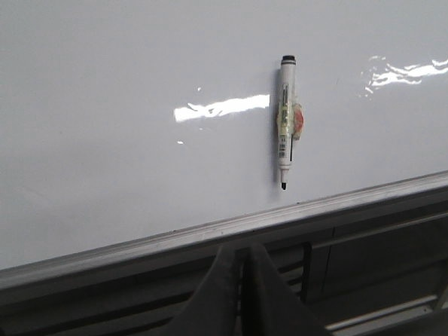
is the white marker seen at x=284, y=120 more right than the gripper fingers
Yes.
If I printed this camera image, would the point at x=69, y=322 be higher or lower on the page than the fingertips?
Lower.
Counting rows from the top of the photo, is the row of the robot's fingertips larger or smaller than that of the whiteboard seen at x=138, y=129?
Larger.
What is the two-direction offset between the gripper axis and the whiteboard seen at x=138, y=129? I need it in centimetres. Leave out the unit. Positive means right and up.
-9.7, -2.3
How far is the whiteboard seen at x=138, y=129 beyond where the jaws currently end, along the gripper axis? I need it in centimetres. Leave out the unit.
25.7
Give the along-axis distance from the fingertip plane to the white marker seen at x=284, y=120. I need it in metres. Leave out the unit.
0.265
